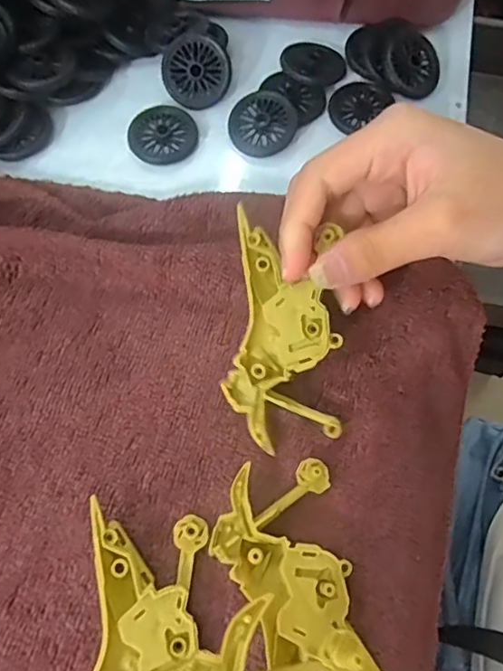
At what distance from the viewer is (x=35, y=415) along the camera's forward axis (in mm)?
243

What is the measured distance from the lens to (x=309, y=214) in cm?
22.6

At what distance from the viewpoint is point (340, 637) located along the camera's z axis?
21.0 cm

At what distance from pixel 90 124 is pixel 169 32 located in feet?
0.231

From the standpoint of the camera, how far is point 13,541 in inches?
8.87

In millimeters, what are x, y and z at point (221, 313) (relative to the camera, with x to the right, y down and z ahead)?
(-15, -11, 265)

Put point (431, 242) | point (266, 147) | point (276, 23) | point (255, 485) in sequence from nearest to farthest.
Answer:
point (431, 242) → point (255, 485) → point (266, 147) → point (276, 23)

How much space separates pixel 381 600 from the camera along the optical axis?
0.721ft

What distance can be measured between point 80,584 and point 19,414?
0.078 m

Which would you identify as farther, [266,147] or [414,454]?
[266,147]

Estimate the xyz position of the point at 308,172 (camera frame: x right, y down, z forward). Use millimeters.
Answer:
(24, -68, 226)

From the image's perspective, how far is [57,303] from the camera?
265mm

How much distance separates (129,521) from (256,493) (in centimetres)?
5.5

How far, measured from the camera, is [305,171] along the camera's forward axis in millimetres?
227

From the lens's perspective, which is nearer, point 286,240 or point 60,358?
point 286,240

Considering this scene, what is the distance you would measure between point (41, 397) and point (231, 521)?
0.103 m

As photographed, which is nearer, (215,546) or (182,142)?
(215,546)

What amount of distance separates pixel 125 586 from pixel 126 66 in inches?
11.08

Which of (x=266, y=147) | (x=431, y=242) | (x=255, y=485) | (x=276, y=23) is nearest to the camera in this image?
(x=431, y=242)

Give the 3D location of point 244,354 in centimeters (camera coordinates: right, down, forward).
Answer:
(-0.3, 0.8, 24.3)

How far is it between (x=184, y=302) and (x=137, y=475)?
0.084 m

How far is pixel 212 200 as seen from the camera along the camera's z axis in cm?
27.5

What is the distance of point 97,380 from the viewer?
251mm
